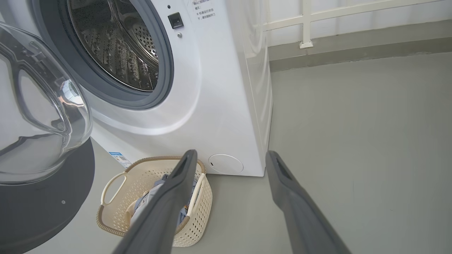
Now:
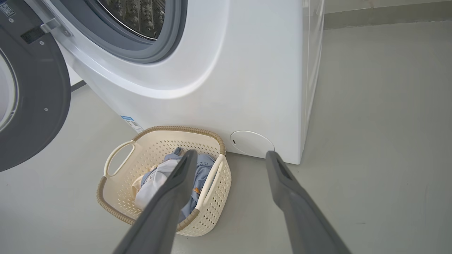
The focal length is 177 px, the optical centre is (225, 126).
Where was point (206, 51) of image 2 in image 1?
[188, 100]
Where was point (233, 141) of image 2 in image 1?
[211, 163]
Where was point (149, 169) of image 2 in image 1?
[140, 195]
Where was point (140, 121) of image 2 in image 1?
[128, 156]
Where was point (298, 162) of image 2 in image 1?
[262, 175]
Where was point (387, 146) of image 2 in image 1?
[323, 156]
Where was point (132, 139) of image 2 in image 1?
[125, 171]
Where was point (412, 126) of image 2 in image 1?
[340, 139]
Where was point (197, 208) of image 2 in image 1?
[188, 215]
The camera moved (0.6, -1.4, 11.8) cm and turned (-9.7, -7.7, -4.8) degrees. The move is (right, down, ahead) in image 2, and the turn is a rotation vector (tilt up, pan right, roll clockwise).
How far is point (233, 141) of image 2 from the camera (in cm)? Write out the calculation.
Match in image 1: (211, 163)
Lens distortion: small
Corrected for the turn = (211, 163) rotated by (9.7, 7.7, 4.8) degrees = (233, 132)
Parallax in y = 132 − 141 = -9 px, too small to triangulate
Depth by eye ≈ 41.7 cm
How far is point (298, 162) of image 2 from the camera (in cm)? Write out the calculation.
Match in image 1: (262, 175)
Lens distortion: small
Corrected for the turn = (262, 175) rotated by (9.7, 7.7, 4.8) degrees = (283, 149)
Parallax in x = 283 − 298 = -15 px
Pixels from centre = 283 − 225 = 58 px
Depth = (focal length × move right − pixels from centre × move ahead) / parallax = (177 × 0.6 − 58 × 11.8) / (-15) = (106.2 − 684.4) / (-15) = -578.2 / (-15) = 38.5 cm
